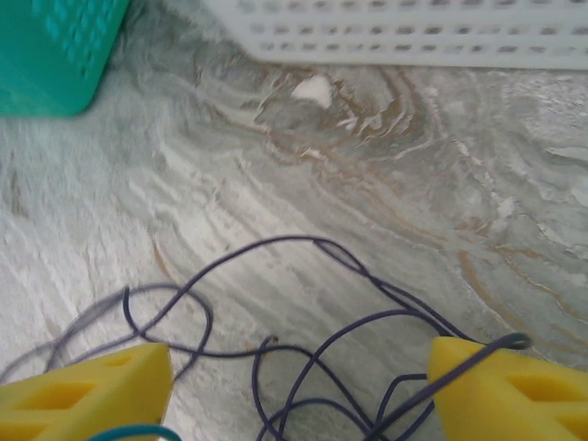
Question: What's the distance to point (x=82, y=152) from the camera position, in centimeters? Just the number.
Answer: 19.4

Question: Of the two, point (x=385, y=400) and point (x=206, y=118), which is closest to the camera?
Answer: point (x=385, y=400)

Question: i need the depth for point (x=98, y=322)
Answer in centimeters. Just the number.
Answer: 15.7

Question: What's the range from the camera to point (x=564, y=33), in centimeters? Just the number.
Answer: 13.3

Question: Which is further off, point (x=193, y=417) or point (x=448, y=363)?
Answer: point (x=193, y=417)

